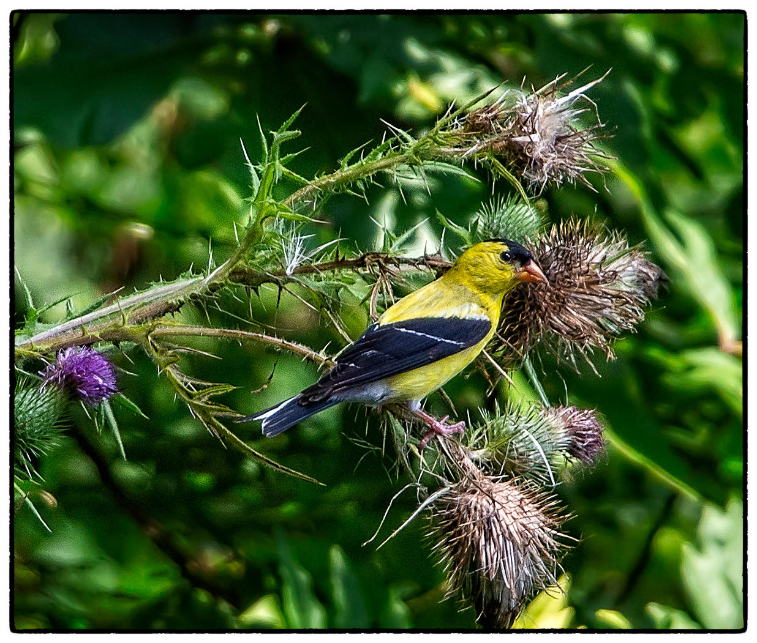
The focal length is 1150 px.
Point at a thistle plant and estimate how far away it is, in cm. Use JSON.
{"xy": [274, 253], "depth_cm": 40.2}
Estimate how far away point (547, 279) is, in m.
0.432
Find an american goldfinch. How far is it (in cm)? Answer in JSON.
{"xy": [418, 341], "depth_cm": 44.4}
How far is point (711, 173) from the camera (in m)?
0.489
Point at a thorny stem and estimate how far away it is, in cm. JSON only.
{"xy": [169, 300], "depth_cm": 40.4}
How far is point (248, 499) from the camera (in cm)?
47.3
